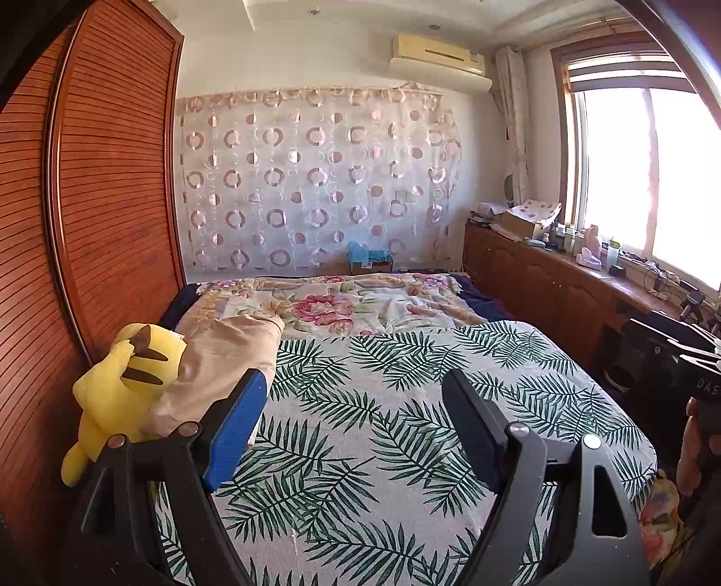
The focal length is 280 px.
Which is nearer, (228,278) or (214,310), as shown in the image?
(214,310)

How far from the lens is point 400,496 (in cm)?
23.0

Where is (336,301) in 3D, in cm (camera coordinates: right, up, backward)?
(-7.5, 0.9, -125.7)

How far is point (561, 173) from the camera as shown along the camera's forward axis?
4.734 feet

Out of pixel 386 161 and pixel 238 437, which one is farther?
pixel 386 161

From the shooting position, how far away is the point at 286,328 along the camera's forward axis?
100.9 centimetres

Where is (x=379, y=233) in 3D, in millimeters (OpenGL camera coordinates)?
(199, 549, -2125)

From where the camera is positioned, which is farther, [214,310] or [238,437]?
[214,310]

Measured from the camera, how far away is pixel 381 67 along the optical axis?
5.146 feet

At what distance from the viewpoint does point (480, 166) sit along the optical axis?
2.005m

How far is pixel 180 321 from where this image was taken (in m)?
0.913

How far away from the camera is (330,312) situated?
3.820ft

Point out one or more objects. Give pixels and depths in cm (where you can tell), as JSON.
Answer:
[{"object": "yellow plush toy", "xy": [122, 388], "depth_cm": 36.6}, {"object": "leaf-print cloth", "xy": [406, 406], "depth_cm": 35.2}, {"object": "beige folded garment", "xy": [225, 361], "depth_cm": 35.2}, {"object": "floral blanket", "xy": [338, 307], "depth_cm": 121.6}, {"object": "wooden slatted wardrobe", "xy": [113, 180]}]

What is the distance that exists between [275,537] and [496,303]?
1343 mm

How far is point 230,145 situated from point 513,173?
221.3 centimetres

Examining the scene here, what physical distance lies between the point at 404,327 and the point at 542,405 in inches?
29.46

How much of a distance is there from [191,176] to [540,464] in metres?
2.295

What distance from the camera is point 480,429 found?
0.255ft
